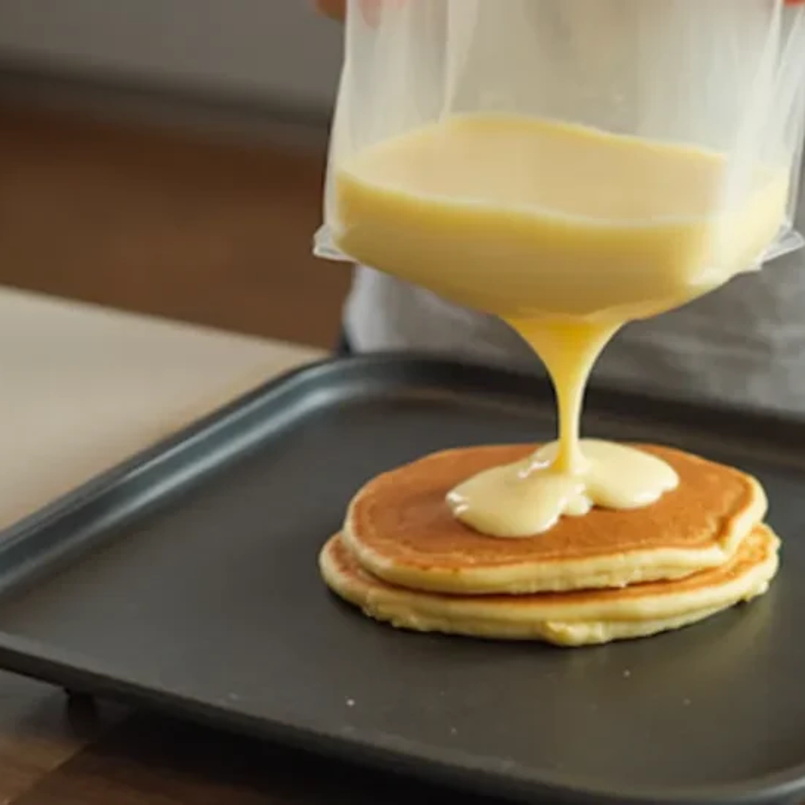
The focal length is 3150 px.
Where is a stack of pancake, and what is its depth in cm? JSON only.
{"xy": [556, 562], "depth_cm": 111.4}
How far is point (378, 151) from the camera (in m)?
1.099
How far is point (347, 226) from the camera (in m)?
1.104
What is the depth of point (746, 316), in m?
1.403
